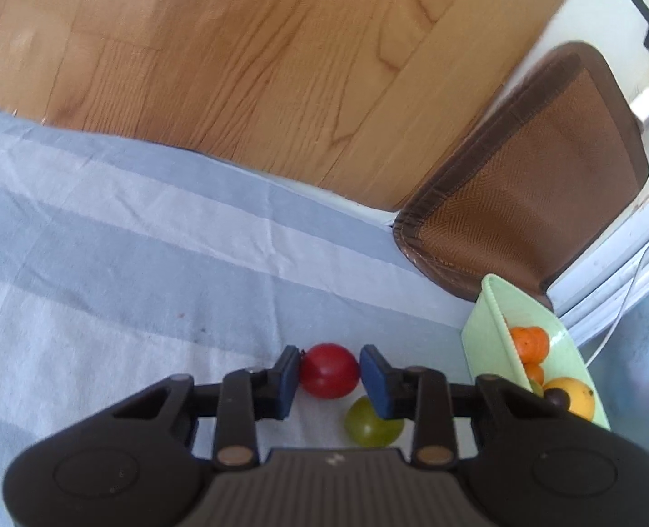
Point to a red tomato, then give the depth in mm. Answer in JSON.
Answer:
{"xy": [329, 371], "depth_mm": 146}

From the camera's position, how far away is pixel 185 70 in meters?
0.214

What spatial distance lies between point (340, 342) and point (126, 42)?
10.55 inches

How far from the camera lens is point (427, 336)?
0.252 m

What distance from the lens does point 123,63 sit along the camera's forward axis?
193 millimetres

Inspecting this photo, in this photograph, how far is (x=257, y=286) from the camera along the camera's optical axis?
0.649 ft

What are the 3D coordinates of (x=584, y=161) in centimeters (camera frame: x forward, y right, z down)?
(30.2, 30.6, -12.5)

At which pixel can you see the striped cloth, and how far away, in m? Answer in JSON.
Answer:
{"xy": [122, 254], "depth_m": 0.159}

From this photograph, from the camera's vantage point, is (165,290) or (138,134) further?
(138,134)

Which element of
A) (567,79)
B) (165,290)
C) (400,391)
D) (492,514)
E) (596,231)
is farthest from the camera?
(596,231)

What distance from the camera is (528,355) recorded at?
0.858ft

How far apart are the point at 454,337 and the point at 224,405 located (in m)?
0.238

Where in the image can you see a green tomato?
(372, 423)

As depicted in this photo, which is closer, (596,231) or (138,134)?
(138,134)

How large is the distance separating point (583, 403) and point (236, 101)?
381 millimetres

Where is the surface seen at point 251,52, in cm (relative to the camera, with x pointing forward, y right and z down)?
(21.5, -5.6, -15.9)

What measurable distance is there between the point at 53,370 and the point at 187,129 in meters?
0.215

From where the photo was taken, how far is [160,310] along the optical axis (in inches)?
5.95

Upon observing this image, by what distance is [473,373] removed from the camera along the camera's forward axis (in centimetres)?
24.3

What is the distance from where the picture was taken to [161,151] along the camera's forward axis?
0.795 ft
